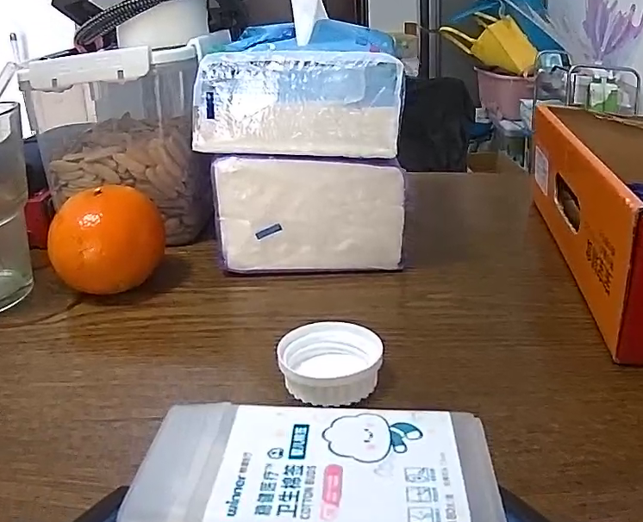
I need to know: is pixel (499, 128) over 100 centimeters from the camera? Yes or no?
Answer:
yes
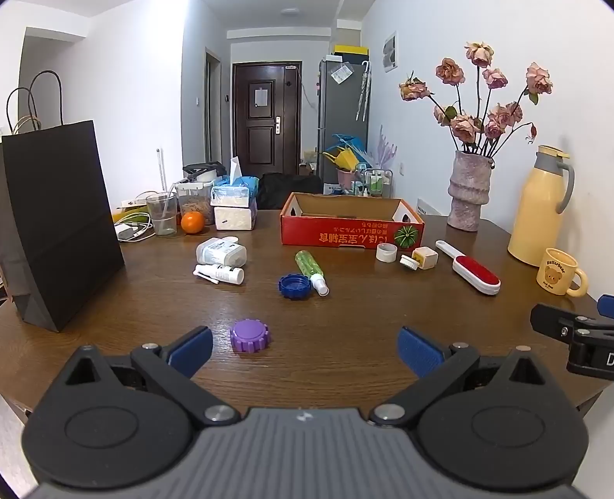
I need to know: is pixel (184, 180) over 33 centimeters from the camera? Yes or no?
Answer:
yes
